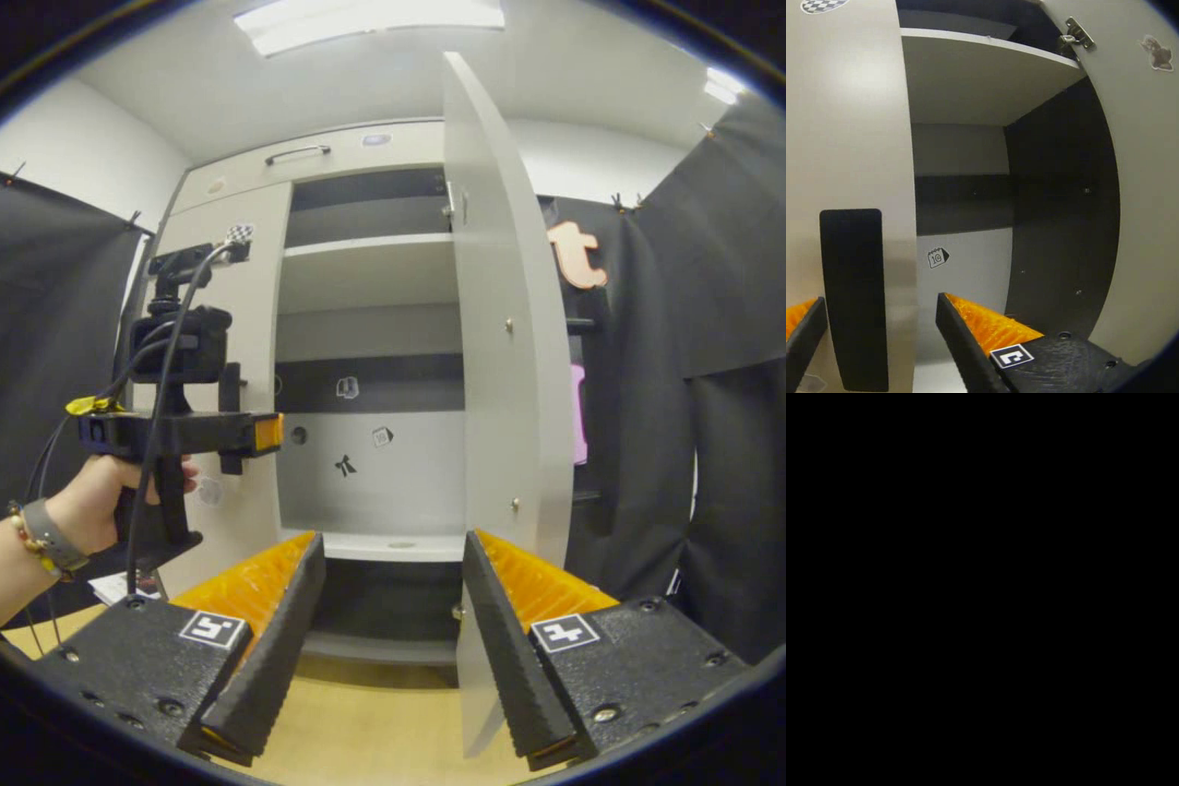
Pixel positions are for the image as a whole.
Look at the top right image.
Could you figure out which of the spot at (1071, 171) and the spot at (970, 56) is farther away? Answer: the spot at (1071, 171)
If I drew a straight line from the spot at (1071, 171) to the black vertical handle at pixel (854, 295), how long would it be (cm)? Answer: 33.1cm
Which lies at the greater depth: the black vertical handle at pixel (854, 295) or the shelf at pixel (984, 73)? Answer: the shelf
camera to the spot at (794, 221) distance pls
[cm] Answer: 11.1cm
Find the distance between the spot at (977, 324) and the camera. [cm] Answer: 11.2cm
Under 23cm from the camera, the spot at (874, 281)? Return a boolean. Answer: true
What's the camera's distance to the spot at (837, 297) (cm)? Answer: 9.4cm
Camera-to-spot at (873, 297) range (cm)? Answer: 10.1cm
